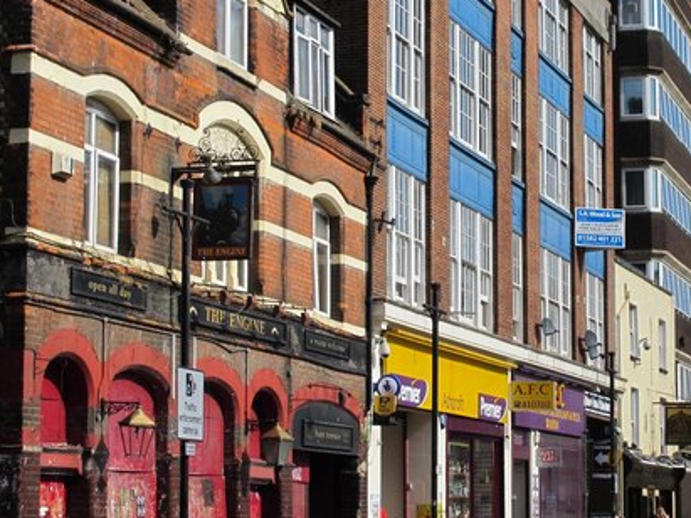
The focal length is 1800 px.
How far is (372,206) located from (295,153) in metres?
3.45

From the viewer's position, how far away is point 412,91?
36.3 metres

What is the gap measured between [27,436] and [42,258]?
213 centimetres

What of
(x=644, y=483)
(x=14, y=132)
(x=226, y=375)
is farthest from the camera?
(x=644, y=483)

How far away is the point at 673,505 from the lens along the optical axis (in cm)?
6065

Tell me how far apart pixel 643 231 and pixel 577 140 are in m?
17.2

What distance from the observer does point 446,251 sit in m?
37.4

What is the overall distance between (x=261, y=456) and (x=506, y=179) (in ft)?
51.8

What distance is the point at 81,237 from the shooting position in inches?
895

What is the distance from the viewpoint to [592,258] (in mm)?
50915

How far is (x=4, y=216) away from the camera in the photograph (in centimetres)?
2152

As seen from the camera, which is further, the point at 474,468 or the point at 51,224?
the point at 474,468

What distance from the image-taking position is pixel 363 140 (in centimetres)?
3241

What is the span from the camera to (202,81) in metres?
26.2

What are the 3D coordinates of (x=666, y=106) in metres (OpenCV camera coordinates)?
(12.35, -5.86, 69.00)

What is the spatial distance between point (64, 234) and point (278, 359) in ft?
22.1

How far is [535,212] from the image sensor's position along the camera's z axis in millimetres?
44723

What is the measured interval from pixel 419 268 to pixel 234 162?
397 inches

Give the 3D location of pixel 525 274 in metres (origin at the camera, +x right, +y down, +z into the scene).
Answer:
(4.38, 0.39, 43.75)

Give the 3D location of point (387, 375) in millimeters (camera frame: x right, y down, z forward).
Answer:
(751, 2088, 32158)

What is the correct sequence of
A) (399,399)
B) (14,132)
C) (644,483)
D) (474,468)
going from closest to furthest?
(14,132), (399,399), (474,468), (644,483)

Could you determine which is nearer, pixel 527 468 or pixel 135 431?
pixel 135 431

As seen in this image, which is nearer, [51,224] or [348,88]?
[51,224]
